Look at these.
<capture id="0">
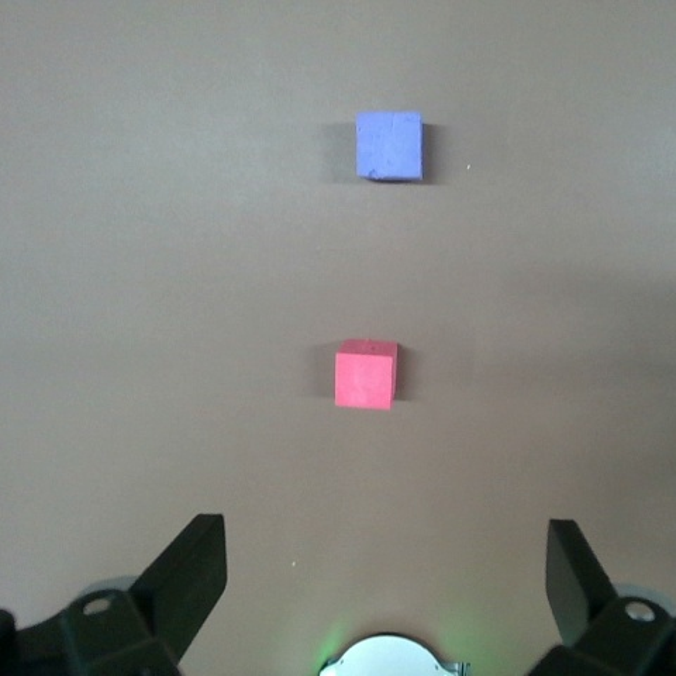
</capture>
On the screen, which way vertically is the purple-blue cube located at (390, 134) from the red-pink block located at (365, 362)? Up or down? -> up
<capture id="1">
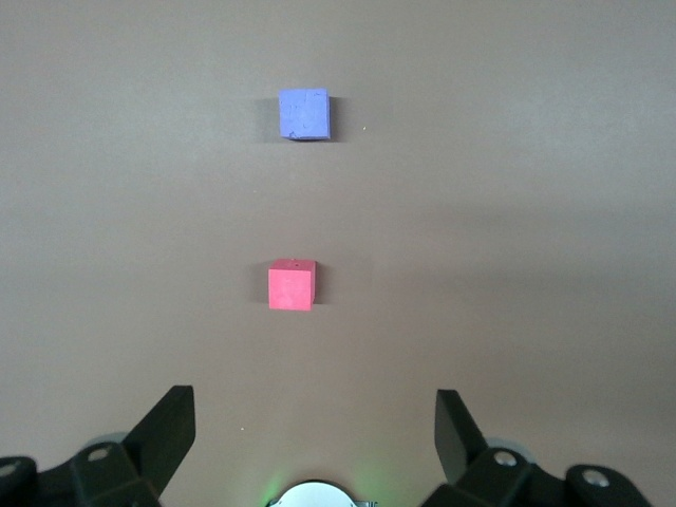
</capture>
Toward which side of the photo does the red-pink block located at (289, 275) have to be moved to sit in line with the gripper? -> right
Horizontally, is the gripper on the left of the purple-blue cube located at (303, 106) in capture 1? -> No.
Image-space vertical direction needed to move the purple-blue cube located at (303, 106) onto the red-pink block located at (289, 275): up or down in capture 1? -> down
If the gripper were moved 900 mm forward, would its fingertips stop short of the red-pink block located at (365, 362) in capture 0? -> No.
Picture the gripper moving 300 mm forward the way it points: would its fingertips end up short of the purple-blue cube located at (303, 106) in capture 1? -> Yes.
